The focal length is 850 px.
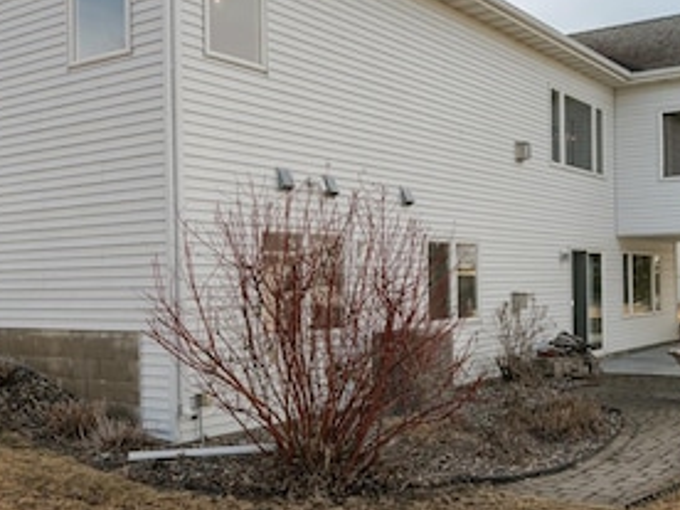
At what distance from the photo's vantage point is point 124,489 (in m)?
6.22

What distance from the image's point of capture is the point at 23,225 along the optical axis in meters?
9.25

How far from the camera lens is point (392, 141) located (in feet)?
36.4

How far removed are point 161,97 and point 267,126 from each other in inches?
57.3

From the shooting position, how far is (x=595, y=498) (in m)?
6.14

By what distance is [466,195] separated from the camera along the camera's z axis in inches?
497

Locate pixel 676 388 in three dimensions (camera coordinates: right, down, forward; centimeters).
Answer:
(488, 193, 1252)

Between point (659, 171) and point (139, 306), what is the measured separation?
1201 centimetres

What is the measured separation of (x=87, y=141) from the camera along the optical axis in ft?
28.2

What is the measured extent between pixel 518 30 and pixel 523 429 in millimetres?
7455

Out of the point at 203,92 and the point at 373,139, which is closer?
the point at 203,92

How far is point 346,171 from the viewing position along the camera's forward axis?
1024 centimetres

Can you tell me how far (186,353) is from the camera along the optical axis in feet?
23.4

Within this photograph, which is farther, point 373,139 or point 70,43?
point 373,139

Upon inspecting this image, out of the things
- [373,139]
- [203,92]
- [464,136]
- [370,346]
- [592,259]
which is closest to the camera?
[370,346]

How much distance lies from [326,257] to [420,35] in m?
6.58

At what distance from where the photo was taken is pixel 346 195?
10182mm

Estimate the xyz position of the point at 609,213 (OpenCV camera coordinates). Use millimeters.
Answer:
(5327, -835, 17003)

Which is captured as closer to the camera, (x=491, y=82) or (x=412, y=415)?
(x=412, y=415)

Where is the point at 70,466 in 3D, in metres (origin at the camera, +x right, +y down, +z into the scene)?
(-2.21, 1.73, 6.93)

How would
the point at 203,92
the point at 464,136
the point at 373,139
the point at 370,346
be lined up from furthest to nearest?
the point at 464,136 → the point at 373,139 → the point at 203,92 → the point at 370,346

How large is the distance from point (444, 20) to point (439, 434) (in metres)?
6.62

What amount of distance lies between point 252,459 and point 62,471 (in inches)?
59.4
